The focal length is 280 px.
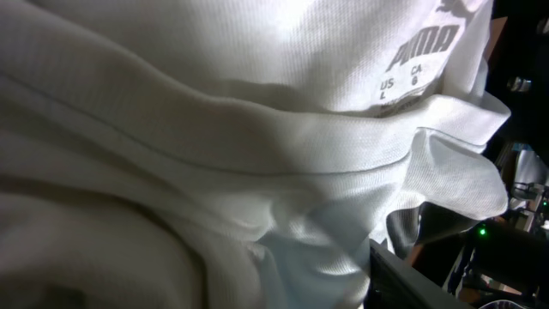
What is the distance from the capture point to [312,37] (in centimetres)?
8.1

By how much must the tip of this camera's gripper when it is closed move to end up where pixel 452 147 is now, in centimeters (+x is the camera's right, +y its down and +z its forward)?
(7.1, -3.7, 1.5)

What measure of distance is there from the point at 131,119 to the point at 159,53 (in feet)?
0.064

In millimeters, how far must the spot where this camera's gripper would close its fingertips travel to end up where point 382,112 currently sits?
61

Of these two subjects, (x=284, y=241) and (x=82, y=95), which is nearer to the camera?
(x=82, y=95)

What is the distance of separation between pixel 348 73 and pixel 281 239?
0.055 m

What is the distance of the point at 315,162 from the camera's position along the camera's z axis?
85 mm

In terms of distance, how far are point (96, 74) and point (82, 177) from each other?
0.026 meters

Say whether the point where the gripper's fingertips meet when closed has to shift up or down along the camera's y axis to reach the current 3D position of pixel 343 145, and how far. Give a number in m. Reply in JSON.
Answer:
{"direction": "up", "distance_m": 0.037}

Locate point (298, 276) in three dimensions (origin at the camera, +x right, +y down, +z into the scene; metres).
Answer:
(0.007, 0.038, 0.087)

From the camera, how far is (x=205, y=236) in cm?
8.1

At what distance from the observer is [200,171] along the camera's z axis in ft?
0.256

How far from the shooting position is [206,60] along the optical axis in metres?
0.078

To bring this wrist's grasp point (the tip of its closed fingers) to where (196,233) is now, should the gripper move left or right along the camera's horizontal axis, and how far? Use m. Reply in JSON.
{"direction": "left", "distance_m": 0.023}

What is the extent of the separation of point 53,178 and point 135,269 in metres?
0.031

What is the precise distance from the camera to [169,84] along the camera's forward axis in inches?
2.83

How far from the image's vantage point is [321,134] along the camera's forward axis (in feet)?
0.273

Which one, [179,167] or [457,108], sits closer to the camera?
[179,167]

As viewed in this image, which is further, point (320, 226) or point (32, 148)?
point (320, 226)

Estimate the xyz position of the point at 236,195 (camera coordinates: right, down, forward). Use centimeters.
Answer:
(-1.2, 1.2, 8.2)

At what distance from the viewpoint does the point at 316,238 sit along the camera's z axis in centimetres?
8.7

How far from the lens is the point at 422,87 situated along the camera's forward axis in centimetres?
10.1

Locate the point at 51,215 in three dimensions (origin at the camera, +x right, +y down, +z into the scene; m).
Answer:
(-0.054, 0.014, 0.066)
